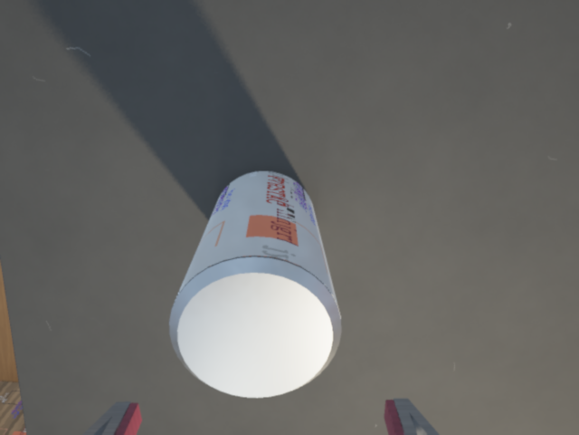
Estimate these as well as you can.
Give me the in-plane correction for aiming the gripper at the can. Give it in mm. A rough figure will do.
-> Left: 3 mm, then up: 16 mm
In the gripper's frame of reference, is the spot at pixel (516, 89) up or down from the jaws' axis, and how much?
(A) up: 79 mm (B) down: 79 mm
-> (A)
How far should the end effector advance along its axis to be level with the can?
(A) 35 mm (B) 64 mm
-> (A)
